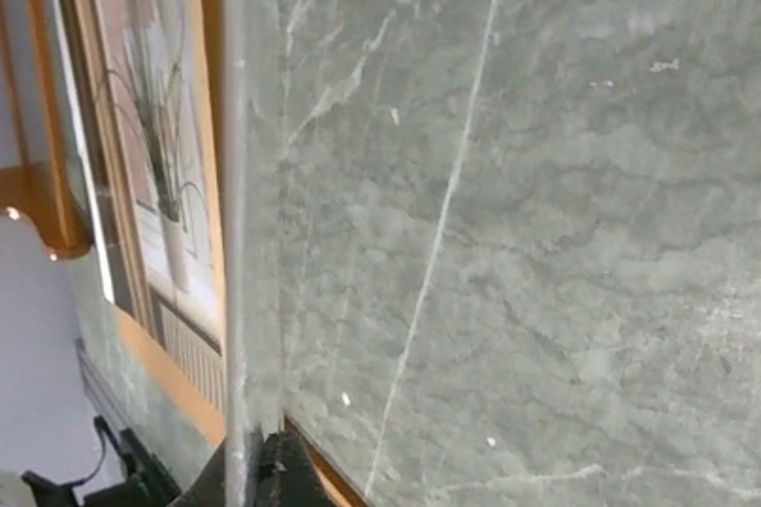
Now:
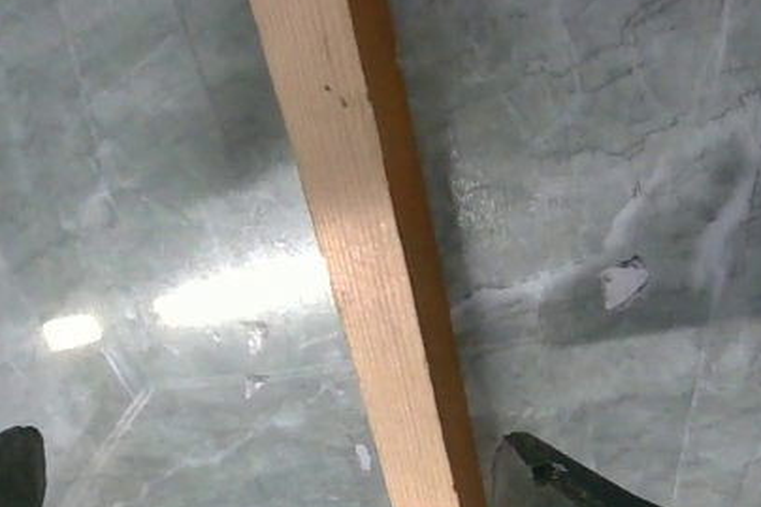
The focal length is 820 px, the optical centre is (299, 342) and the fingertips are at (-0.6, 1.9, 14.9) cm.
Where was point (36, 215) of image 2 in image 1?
[744, 140]
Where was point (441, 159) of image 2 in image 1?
out of view
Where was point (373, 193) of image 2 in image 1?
out of view
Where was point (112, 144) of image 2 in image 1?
out of view
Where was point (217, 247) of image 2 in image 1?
out of view
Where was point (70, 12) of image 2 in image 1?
out of view
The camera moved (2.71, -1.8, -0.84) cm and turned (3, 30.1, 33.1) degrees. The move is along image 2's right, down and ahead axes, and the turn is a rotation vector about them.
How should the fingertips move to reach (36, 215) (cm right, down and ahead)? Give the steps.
Same point in image 1: (744, 140)
Lens distortion: small
With the camera's turn undone = (744, 140) rotated by (-3, -30.1, -33.1) degrees = (147, 127)
Parallax in x = 147 − 36 = 111 px
Pixels from centre = 147 − 299 = -152 px
Depth = (focal length × move right − pixels from centre × move ahead) / parallax = (820 × 2.71 − (-152) × (-0.84)) / 111 = (2222.2 − 127.68) / 111 = 2094.52 / 111 = 18.9 cm
Right of the camera = (x − centre x) × depth / focal length = (36 − 299) × 18.9 / 820 = -6.1 cm
Down from the camera = (y − centre y) × depth / focal length = (215 − 342) × 18.9 / 820 = -2.9 cm
From the fingertips = (right, down, depth) − fingertips = (-6.1, -2.9, 18.9) − (-0.6, 1.9, 14.9) = (-5.5, -4.8, 4.0) cm
Between the fingers? no
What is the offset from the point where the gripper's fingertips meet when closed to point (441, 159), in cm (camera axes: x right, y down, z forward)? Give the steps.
Same point in image 1: out of view, so can't triangulate
Estimated depth ≈ 14.5 cm
Right of the camera = (x − centre x) × depth / focal length = (441 − 299) × 14.5 / 820 = 2.5 cm
Down from the camera = (y − centre y) × depth / focal length = (159 − 342) × 14.5 / 820 = -3.2 cm
From the fingertips = (right, down, depth) − fingertips = (2.5, -3.2, 14.5) − (-0.6, 1.9, 14.9) = (3.1, -5.1, -0.4) cm
Between the fingers? no
